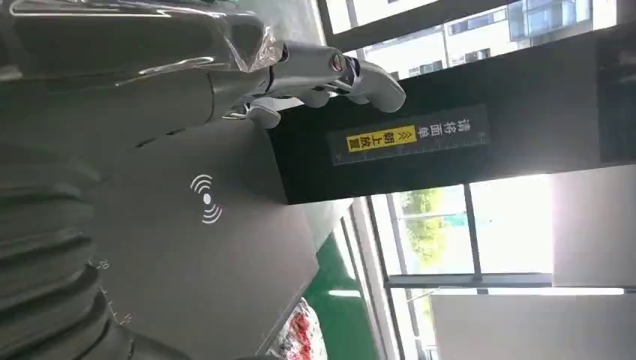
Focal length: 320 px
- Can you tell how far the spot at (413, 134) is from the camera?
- About 16.1 inches from the camera.
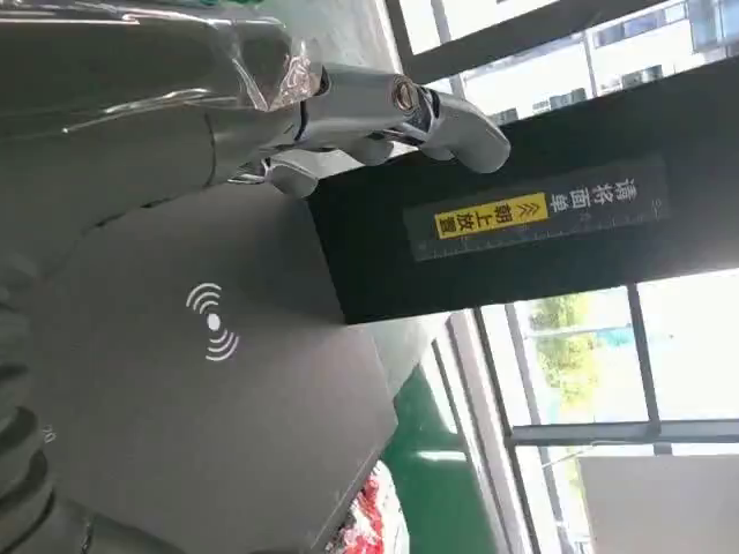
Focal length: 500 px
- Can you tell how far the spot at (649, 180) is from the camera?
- About 13.6 inches from the camera.
